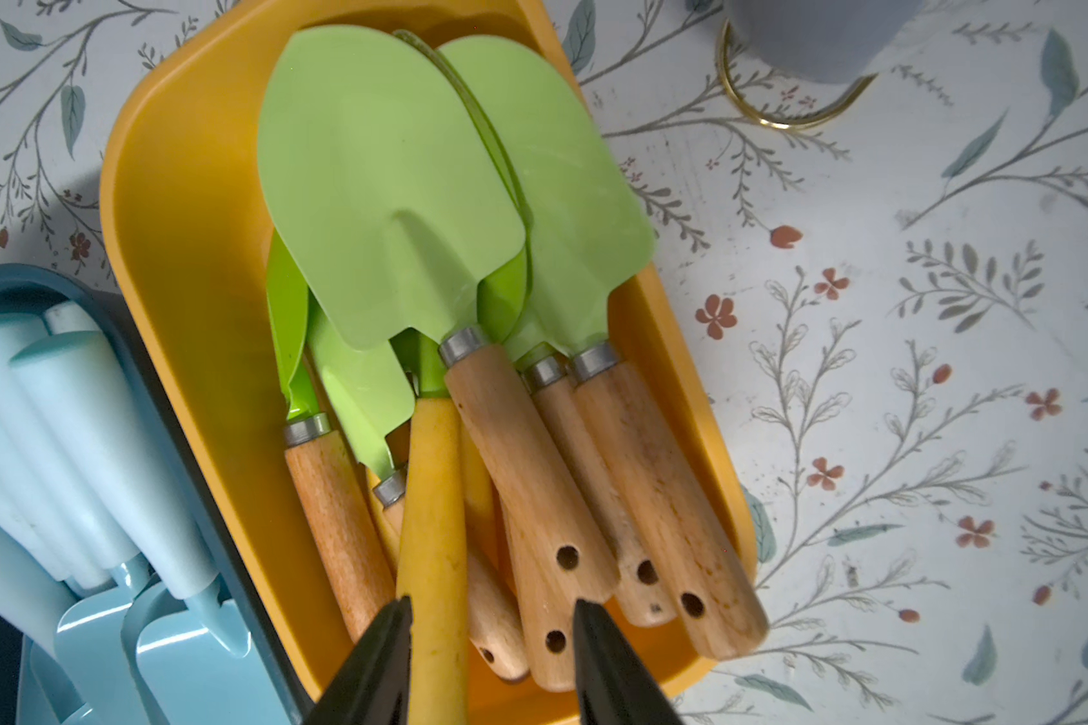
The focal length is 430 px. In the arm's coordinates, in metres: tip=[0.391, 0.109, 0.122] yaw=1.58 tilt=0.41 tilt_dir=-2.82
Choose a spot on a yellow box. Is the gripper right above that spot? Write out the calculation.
Yellow box: pixel (187, 224)
Spot straight below the gripper: (517, 545)
Offset right in the picture: about -0.135 m
Offset up in the picture: about 0.102 m
Picture right, in the arm's axes = (cos(yaw), sin(yaw)) = (cos(1.58), sin(1.58)) = (-0.009, 1.000)
Picture up, in the arm's axes = (-sin(yaw), cos(yaw)) = (-1.000, -0.009)
Move = offset right * picture right + offset up * picture up = -0.135 * (-0.009, 1.000) + 0.102 * (-1.000, -0.009) = (-0.101, -0.136) m
New position = tip + move = (0.391, 0.109) + (-0.101, -0.136) = (0.290, -0.027) m
Length of the move = sqrt((-0.101)^2 + (-0.136)^2) = 0.169 m
Lined up (within 0.02 m)? 0.169 >= 0.02, so no
